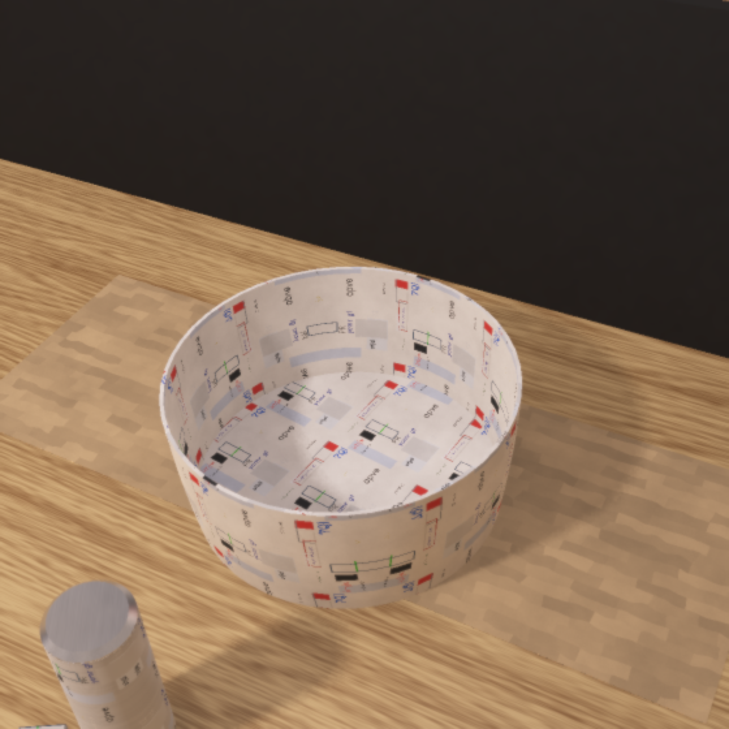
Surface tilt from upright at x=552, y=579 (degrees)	90
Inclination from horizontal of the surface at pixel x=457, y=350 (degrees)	85
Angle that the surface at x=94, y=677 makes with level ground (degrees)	90
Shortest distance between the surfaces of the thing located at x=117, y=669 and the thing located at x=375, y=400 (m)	0.10
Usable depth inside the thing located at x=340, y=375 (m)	0.10
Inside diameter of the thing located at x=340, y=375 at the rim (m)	0.25
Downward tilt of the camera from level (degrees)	42
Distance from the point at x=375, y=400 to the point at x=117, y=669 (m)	0.36
